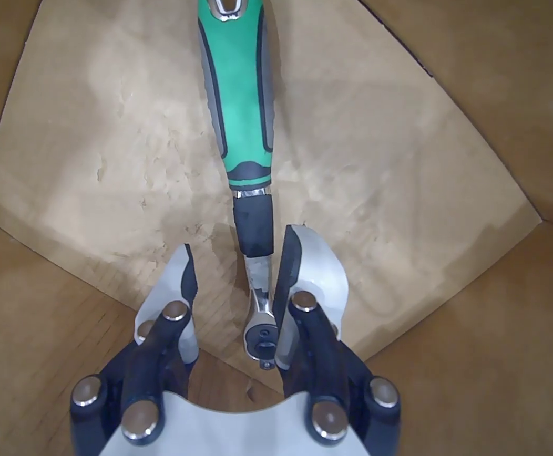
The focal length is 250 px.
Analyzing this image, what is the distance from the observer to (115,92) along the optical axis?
0.120 meters

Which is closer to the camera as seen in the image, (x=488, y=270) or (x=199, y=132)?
(x=199, y=132)

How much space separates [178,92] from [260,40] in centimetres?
4.9

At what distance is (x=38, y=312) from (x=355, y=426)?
6.98 inches

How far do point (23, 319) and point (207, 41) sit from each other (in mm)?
175

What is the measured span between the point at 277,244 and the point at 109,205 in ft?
0.342

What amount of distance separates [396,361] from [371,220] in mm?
105

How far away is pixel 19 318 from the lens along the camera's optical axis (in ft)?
0.403

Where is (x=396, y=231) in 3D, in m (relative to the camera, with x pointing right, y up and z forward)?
(0.070, -0.004, 0.159)

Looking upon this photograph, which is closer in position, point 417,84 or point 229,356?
point 417,84

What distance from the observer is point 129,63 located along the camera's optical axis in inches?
4.57

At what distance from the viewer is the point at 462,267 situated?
171mm

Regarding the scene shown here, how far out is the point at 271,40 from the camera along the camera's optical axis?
0.117 meters

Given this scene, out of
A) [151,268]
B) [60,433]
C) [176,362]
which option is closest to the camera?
[176,362]

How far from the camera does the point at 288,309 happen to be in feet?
0.270

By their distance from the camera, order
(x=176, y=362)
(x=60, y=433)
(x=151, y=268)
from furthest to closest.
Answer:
(x=151, y=268) > (x=60, y=433) > (x=176, y=362)

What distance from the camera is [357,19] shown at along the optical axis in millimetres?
116

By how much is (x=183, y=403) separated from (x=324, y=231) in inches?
4.53

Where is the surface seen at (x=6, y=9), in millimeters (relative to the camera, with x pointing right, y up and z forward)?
(-113, 94, 84)

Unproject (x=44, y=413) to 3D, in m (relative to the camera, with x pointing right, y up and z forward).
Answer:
(-0.112, -0.090, 0.102)

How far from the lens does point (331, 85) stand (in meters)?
0.126

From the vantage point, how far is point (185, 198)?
0.143 metres

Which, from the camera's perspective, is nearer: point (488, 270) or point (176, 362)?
point (176, 362)
